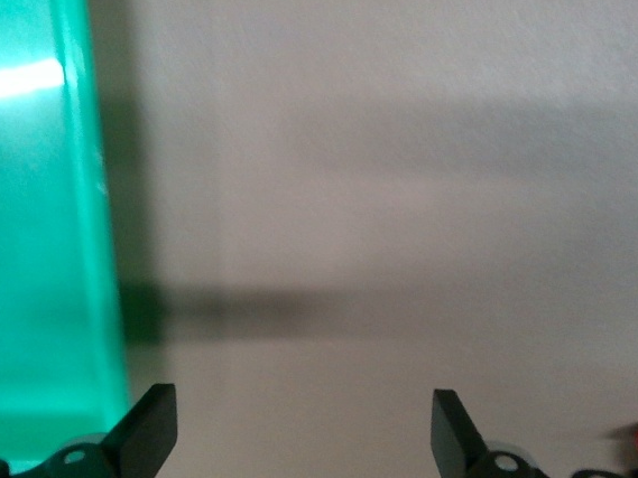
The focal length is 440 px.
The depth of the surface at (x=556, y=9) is 19.0cm.
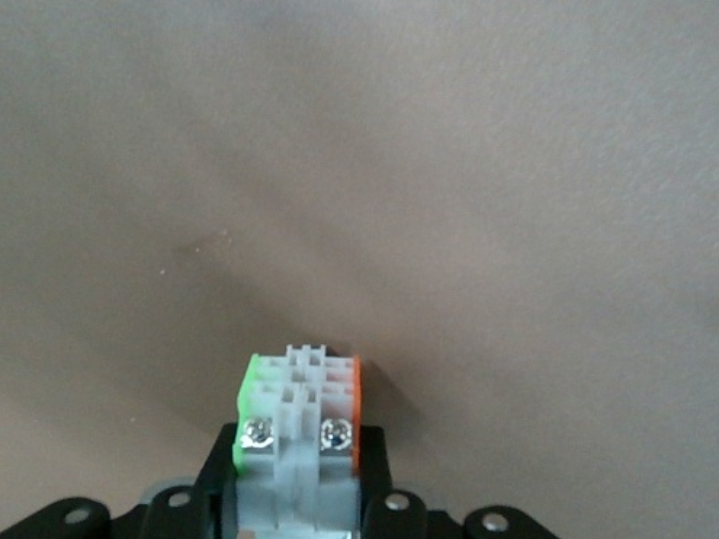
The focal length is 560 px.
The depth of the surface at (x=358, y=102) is 13.7cm.
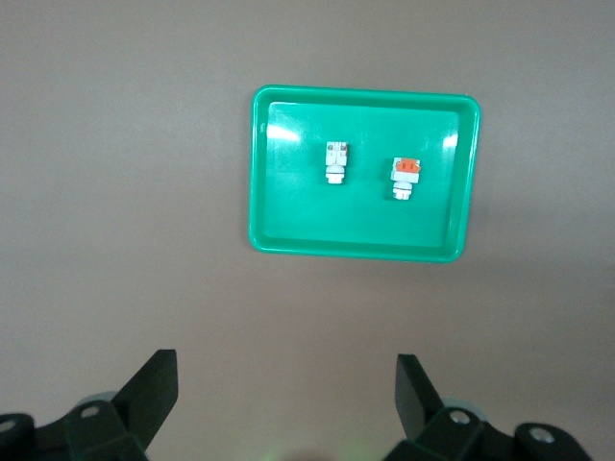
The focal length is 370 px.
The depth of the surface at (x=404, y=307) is 62.7cm.
